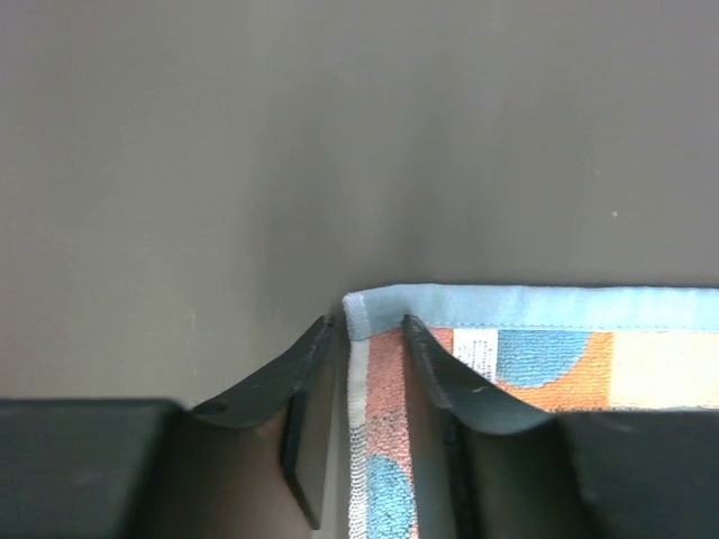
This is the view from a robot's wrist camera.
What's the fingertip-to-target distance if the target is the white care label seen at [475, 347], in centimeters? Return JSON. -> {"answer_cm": 3.8}
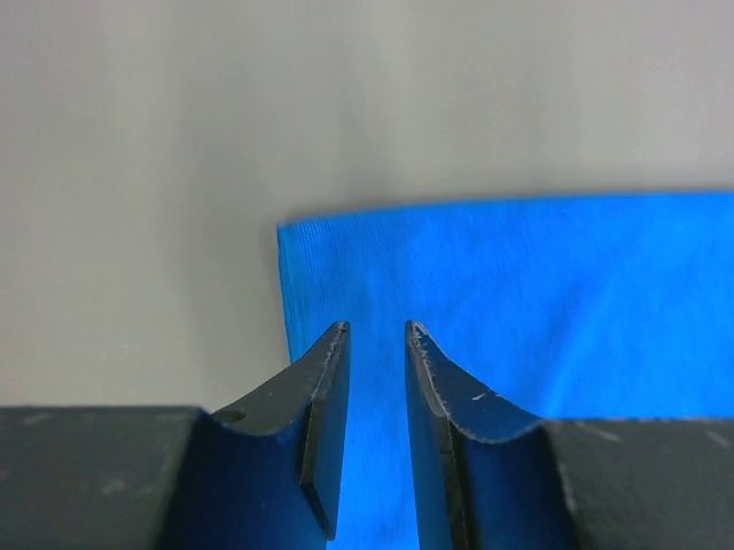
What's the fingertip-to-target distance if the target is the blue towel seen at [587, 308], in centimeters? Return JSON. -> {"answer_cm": 10.3}
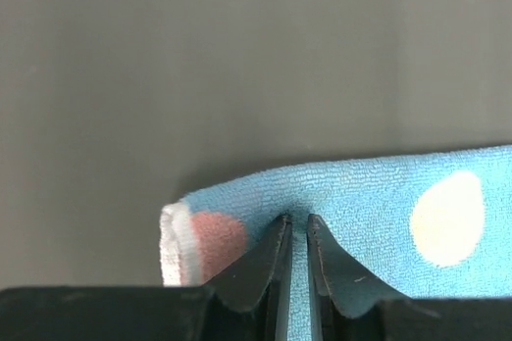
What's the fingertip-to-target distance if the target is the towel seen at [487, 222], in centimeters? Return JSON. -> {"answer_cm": 10.3}
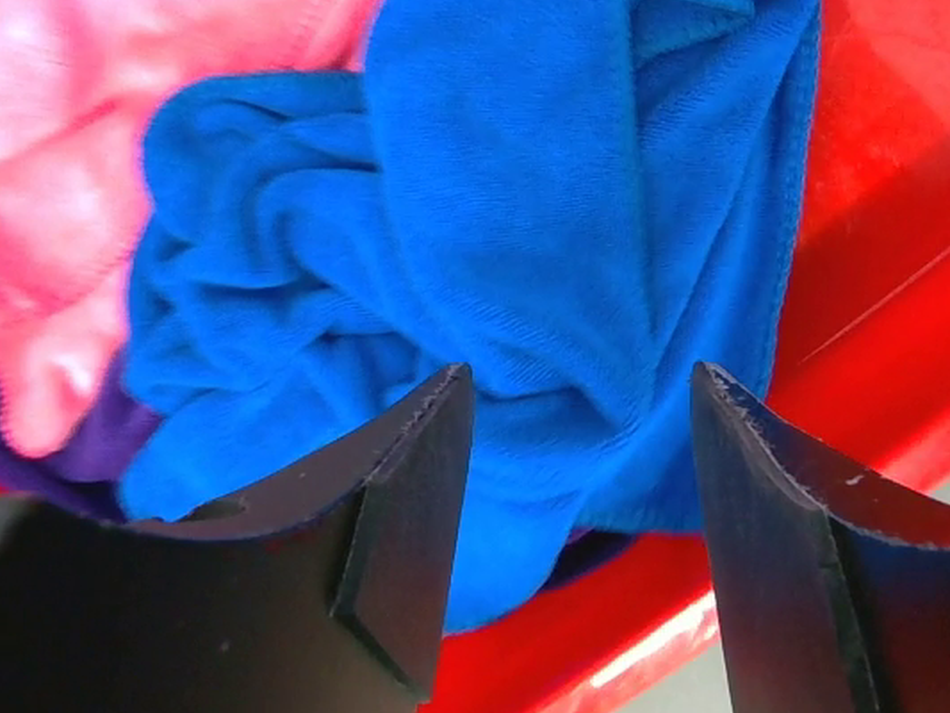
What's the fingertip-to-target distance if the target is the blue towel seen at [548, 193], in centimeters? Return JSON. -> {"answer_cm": 5.8}
